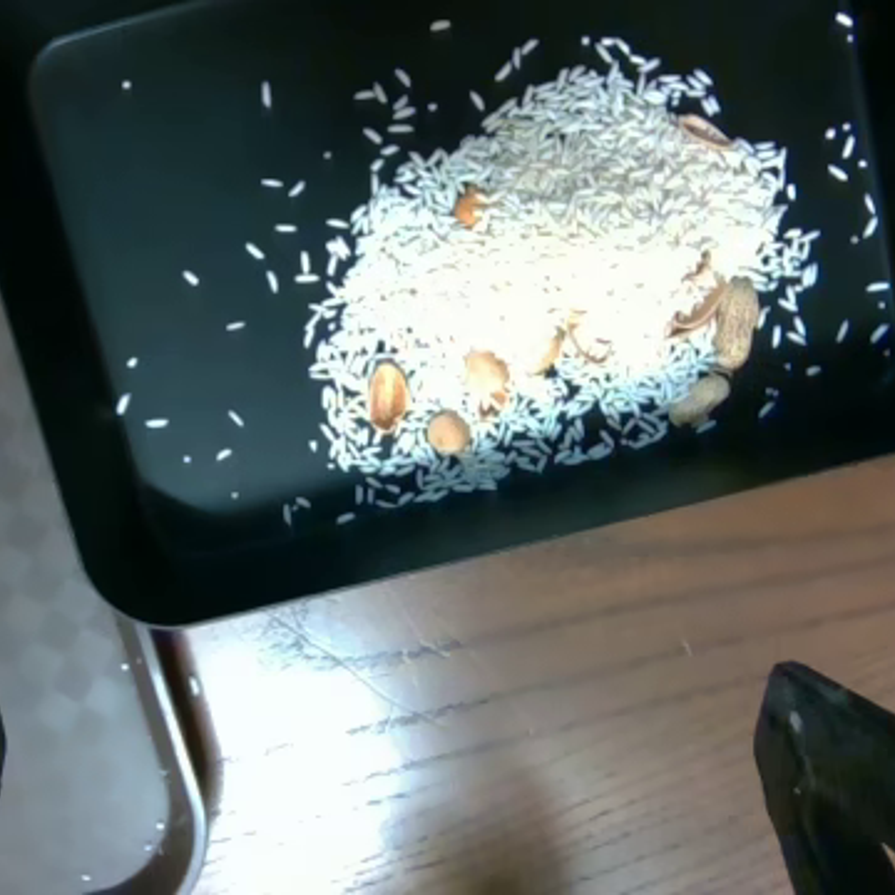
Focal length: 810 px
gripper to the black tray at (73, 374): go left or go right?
left
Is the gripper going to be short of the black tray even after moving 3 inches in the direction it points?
Yes.
